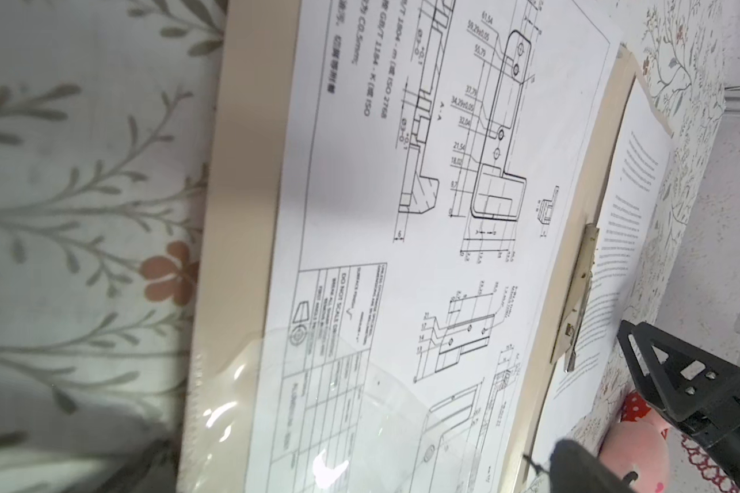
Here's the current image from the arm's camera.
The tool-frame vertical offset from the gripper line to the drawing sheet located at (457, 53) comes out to 83 millimetres up.
